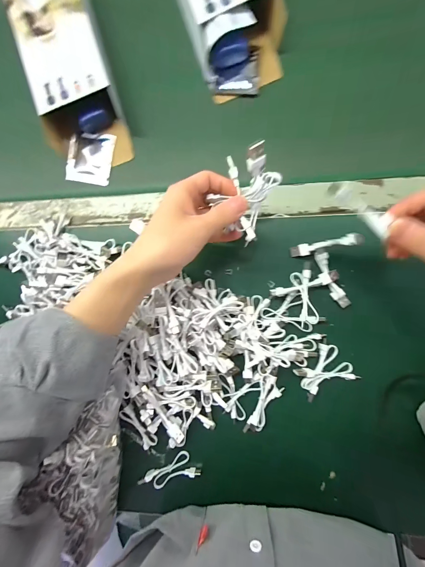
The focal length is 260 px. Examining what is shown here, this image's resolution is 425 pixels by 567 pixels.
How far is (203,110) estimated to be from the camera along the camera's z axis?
575 millimetres

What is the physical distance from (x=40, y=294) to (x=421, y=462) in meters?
0.513

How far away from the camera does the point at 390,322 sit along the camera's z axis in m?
0.324

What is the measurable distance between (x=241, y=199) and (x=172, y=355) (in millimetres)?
198

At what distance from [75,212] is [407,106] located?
603 millimetres

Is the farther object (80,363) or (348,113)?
(348,113)

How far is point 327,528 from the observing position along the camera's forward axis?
0.281 meters

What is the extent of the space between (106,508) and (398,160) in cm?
73.7

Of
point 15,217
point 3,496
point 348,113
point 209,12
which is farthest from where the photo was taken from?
point 348,113

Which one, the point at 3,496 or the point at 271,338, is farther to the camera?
the point at 271,338

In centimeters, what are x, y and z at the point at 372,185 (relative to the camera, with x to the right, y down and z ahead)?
(19.9, -12.2, 32.5)

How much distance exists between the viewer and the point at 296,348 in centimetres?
31.7

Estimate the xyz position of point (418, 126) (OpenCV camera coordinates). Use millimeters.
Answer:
(372, -284, 472)

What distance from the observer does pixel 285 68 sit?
55.1cm

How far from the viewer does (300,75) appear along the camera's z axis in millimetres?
551

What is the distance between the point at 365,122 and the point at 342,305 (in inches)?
17.12

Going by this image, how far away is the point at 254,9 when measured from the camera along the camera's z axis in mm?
311

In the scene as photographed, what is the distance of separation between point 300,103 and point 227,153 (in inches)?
7.26

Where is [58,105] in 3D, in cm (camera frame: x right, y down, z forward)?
(-19.6, -22.6, 33.1)

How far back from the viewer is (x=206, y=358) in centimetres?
32.0

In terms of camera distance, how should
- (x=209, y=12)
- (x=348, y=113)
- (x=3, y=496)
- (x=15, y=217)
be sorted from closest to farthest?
(x=3, y=496) → (x=209, y=12) → (x=15, y=217) → (x=348, y=113)

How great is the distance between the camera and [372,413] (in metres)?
0.325

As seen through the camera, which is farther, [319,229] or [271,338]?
[319,229]
